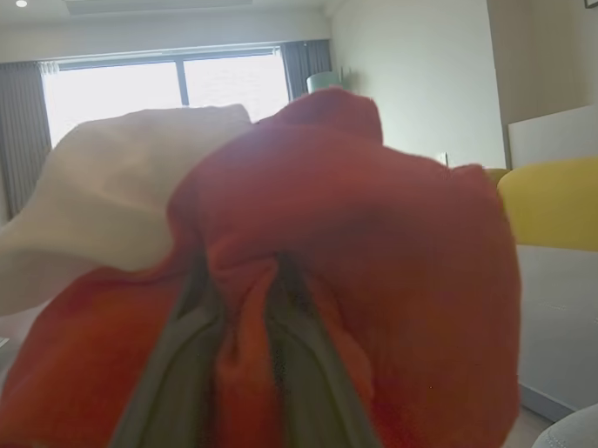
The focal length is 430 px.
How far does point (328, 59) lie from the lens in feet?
12.794

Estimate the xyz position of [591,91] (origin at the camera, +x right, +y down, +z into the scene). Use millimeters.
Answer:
(1398, -636, 2127)

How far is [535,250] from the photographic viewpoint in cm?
144.7

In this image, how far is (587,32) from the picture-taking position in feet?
6.829

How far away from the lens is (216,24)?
11.581 feet

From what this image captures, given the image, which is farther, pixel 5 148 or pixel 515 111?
pixel 5 148

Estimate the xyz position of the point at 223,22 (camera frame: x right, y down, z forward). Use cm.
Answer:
(-64.7, -173.3, 354.9)

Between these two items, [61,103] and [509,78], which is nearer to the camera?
[509,78]

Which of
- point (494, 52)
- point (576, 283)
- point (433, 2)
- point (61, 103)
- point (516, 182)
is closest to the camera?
point (576, 283)

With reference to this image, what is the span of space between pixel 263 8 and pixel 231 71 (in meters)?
0.616

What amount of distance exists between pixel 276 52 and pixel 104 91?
1.555 meters

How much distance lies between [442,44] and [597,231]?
156.0 cm

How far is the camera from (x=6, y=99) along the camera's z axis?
2943 mm

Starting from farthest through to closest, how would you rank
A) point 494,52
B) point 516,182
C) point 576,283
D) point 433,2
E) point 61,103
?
point 61,103 → point 433,2 → point 494,52 → point 516,182 → point 576,283

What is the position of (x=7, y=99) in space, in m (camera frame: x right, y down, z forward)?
(-2.170, -0.927, 2.943)

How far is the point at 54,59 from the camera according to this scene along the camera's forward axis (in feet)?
10.263

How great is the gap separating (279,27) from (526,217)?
276.8cm

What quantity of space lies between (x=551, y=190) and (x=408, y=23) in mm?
1725

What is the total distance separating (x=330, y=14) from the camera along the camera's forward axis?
12.649 ft

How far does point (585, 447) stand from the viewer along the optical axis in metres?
0.564

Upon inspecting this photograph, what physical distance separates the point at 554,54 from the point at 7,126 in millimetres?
3541

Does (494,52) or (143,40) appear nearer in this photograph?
(494,52)

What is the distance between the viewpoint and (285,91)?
386.0 cm
